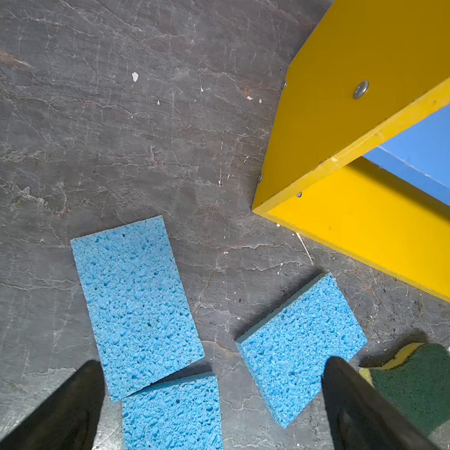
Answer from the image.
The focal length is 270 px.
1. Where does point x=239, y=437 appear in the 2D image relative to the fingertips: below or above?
below
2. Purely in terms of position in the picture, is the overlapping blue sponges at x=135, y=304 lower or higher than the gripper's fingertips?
higher
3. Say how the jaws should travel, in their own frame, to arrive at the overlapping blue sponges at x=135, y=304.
6.3cm to the left; 6.0cm down; 10.2cm forward
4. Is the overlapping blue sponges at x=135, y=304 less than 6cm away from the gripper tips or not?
nope
